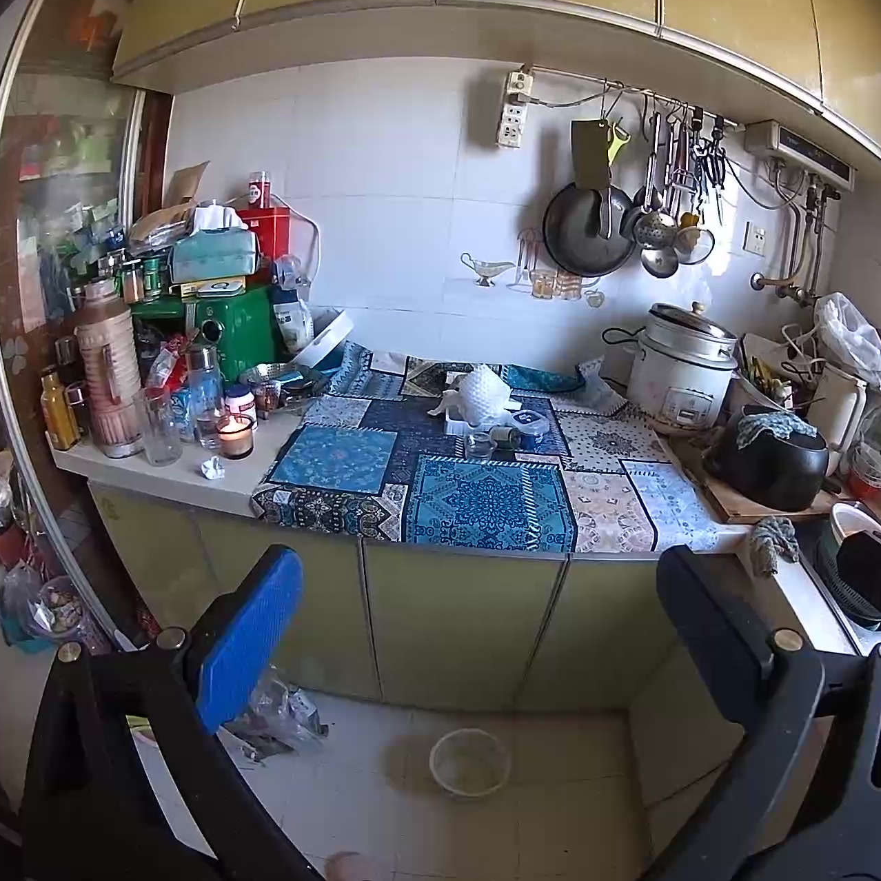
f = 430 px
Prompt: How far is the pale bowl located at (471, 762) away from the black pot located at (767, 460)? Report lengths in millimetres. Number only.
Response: 917

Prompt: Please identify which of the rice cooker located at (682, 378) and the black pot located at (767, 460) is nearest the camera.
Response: black pot

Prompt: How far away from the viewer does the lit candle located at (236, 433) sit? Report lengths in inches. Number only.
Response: 24.4

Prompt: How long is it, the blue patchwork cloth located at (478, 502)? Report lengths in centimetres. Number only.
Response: 24.6

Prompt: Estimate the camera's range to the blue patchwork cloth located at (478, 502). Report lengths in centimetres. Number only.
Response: 62.1

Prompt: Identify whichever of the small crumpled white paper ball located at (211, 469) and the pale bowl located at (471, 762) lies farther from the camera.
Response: pale bowl

